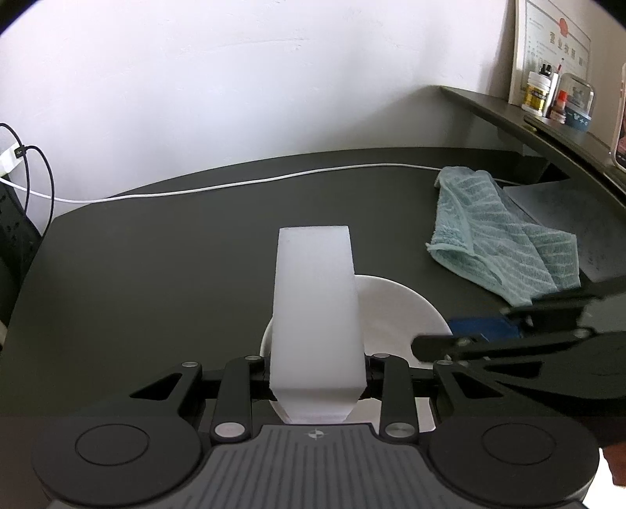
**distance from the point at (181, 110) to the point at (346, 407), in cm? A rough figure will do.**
43 cm

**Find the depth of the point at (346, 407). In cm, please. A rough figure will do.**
10 cm

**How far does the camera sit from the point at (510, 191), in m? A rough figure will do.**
0.40 m

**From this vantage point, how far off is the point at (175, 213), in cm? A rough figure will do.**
34 cm

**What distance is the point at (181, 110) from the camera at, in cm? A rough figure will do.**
34 cm

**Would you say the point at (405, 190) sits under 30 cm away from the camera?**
nope

